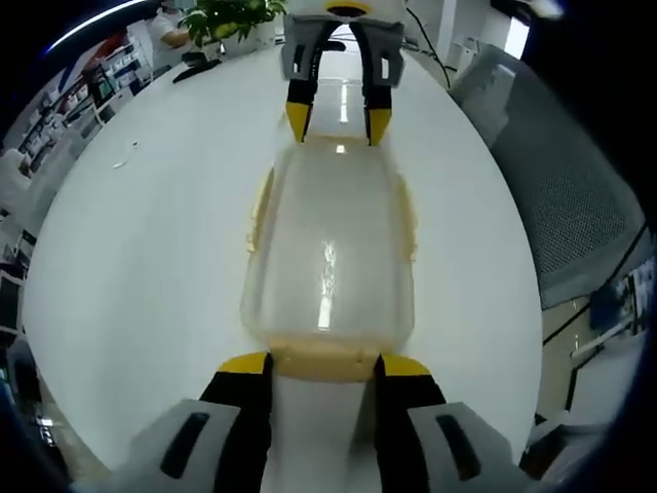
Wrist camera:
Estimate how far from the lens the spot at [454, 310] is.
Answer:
~135 mm
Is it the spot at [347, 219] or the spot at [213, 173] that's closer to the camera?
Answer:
The spot at [347, 219]
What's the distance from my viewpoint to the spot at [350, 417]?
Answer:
~108 mm
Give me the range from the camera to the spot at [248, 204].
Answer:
~172 mm
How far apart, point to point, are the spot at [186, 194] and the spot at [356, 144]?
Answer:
~176 mm
